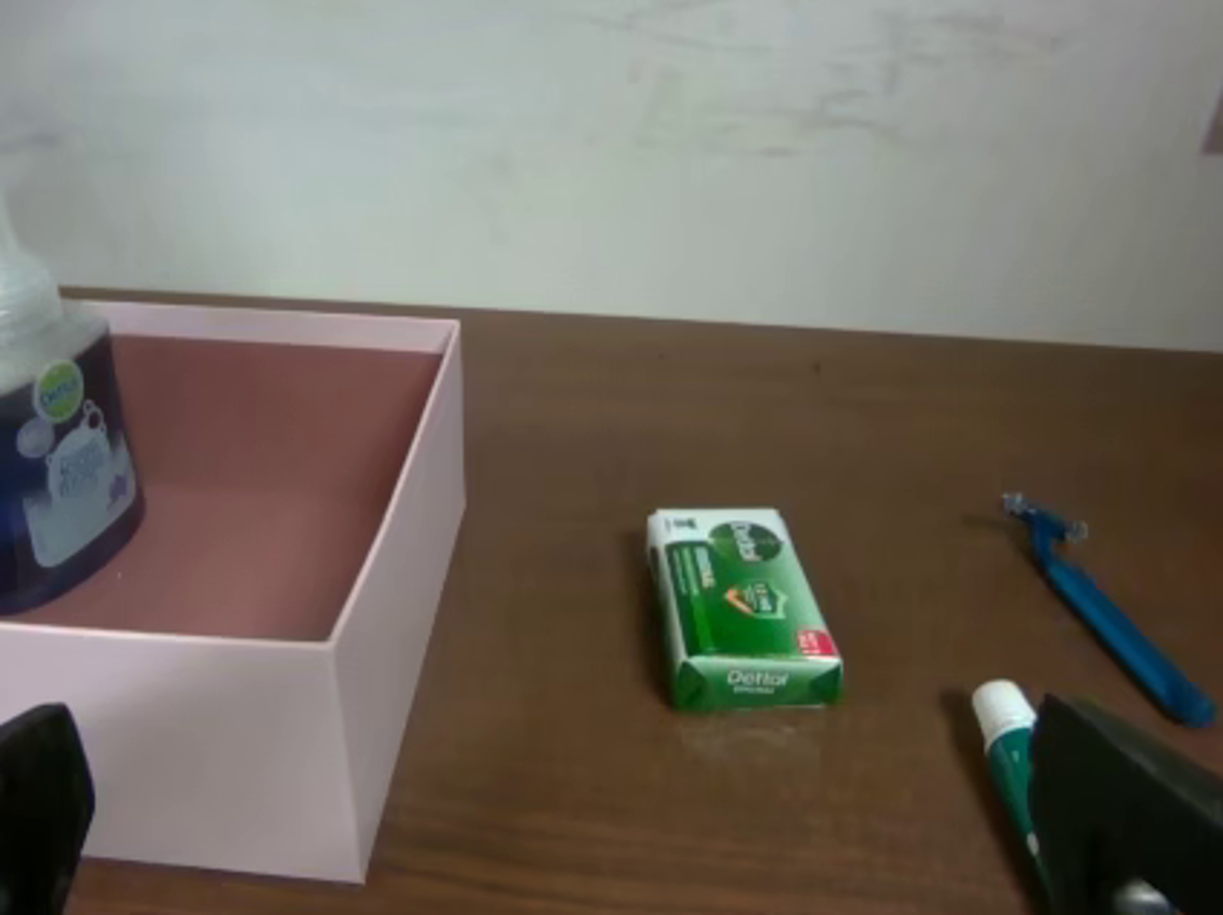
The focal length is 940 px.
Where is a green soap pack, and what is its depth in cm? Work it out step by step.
Position in the image: (752, 645)
Edge pixels: (667, 619), (809, 595)
Apparent size = √((809 − 667)² + (619 − 595)²) = 144 px
Actual size ≈ 5.3 cm
Distance from the camera = focal length × actual size / apparent size = 940 × 5.3 / 144 = 34.6 cm
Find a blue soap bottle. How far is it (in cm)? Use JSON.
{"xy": [4, 375], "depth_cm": 31.8}
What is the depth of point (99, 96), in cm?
59.2
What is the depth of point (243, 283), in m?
0.647
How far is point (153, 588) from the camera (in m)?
0.377
